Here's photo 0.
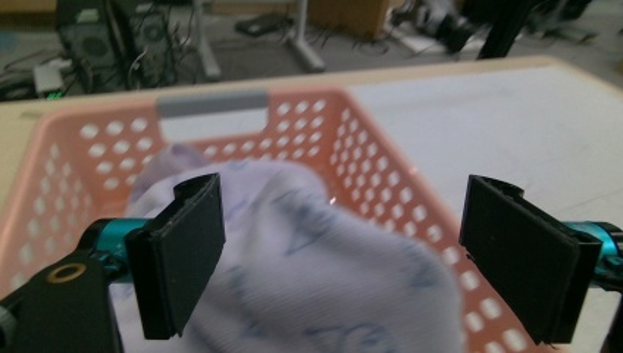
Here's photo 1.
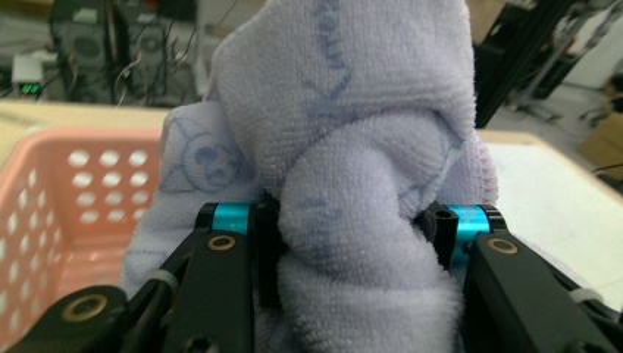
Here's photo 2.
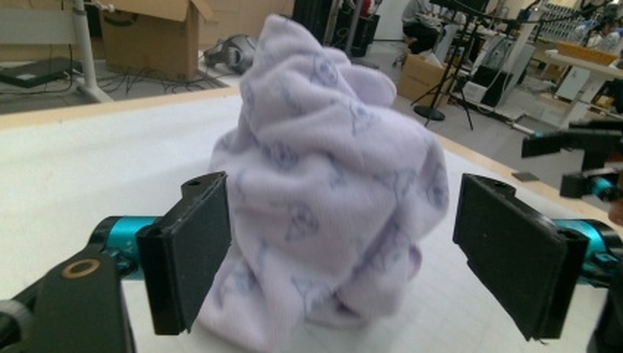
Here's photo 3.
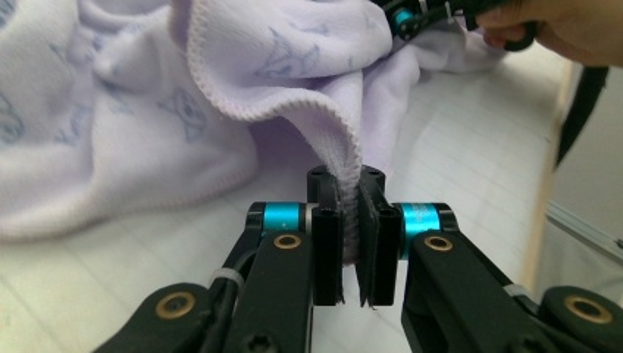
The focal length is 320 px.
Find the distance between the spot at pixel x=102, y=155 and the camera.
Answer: 13.3cm
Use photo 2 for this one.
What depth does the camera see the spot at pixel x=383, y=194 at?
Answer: 16.8cm
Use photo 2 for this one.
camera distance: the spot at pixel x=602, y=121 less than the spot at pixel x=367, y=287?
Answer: no
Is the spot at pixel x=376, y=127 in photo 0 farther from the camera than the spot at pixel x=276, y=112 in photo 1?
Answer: yes
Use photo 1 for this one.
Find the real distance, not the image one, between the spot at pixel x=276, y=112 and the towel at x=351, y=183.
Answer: 2.4cm
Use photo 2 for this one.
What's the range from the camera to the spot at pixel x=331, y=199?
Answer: 16.7cm
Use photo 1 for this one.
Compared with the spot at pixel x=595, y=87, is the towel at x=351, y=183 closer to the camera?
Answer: yes
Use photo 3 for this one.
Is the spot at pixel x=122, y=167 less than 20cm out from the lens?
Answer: yes
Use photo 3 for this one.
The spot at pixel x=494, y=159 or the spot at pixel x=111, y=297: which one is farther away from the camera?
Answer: the spot at pixel x=494, y=159
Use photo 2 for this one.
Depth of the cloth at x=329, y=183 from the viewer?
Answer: 16.9cm
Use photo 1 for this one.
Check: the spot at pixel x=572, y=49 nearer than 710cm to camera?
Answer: yes
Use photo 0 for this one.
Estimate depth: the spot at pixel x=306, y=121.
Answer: 28.2cm
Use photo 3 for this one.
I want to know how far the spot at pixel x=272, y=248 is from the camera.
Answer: 6.8cm
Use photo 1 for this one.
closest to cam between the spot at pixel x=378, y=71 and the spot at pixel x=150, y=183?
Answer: the spot at pixel x=378, y=71
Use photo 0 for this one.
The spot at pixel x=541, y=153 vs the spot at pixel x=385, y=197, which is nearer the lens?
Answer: the spot at pixel x=385, y=197
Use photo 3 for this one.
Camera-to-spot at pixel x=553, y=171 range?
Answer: 22.0cm
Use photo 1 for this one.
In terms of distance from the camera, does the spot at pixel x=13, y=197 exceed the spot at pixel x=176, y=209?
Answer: yes
